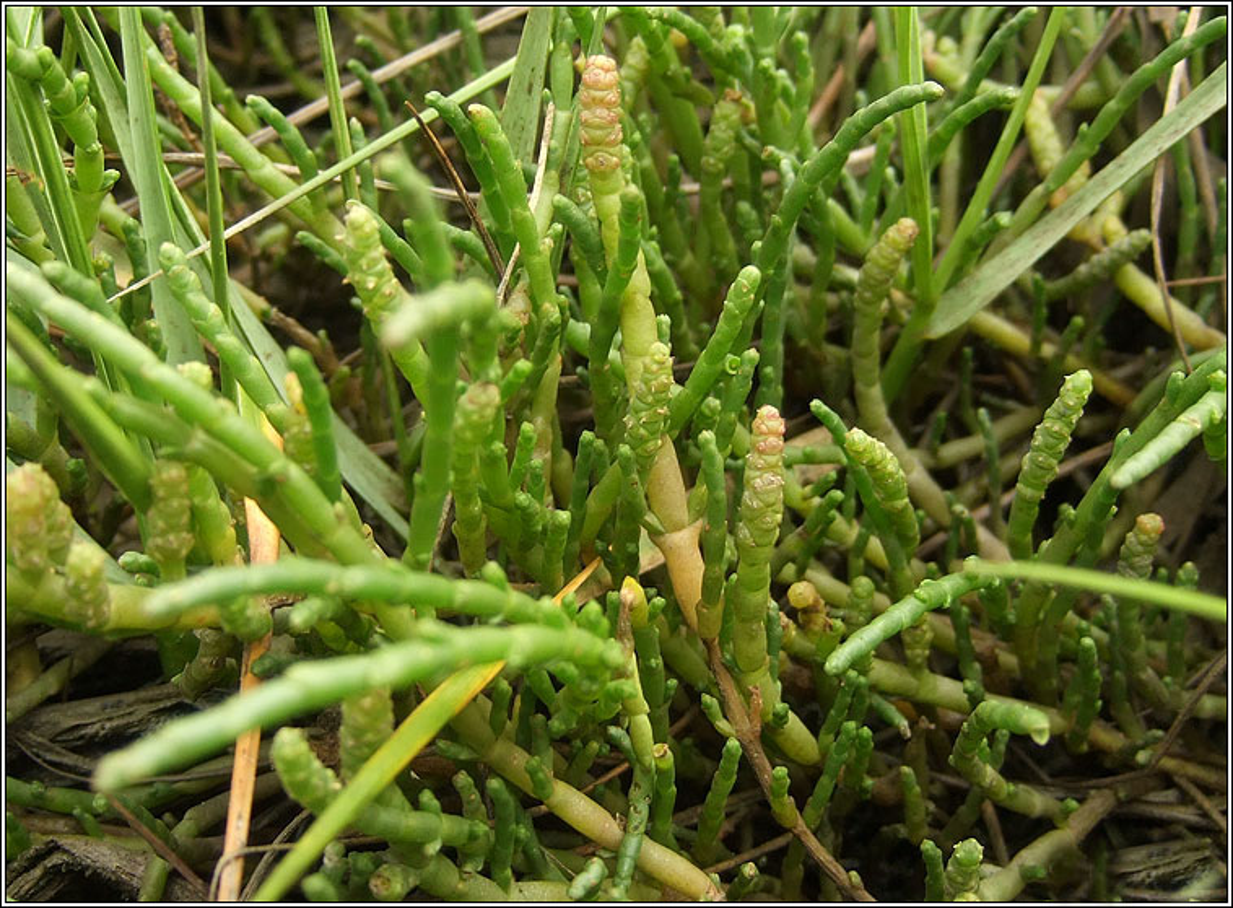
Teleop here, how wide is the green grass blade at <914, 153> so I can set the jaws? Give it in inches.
Approximately 0.1 in.

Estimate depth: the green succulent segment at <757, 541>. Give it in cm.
That's 20.3 cm.

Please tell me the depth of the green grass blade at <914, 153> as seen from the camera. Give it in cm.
I'd estimate 24.9 cm.

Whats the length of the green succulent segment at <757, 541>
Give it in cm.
It's 3.2 cm long.

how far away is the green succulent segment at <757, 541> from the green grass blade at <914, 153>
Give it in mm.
It comes to 74 mm.

